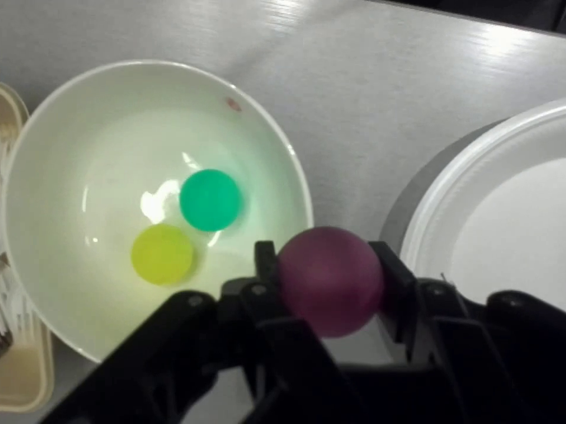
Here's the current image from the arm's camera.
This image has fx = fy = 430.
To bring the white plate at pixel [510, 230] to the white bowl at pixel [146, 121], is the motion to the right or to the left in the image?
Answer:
left
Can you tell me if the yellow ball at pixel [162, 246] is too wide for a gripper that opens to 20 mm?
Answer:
yes
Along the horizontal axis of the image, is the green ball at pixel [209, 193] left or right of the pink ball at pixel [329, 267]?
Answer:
left
